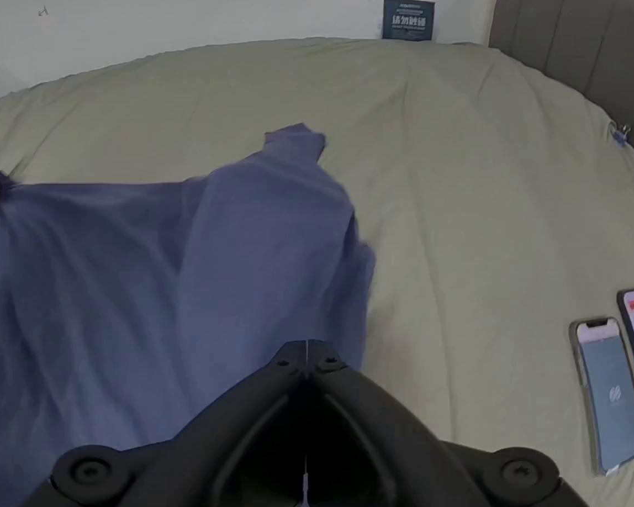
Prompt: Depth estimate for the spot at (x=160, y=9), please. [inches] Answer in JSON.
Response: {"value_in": 27.1}

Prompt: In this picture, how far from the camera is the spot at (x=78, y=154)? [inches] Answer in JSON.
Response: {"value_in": 15.1}

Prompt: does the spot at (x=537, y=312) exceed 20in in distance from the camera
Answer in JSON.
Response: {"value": false}

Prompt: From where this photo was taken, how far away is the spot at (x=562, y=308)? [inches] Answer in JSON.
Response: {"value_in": 9.3}

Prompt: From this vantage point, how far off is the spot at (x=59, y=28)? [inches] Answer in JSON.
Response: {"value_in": 25.3}

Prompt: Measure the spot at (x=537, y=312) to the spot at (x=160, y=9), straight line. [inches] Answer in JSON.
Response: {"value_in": 45.4}

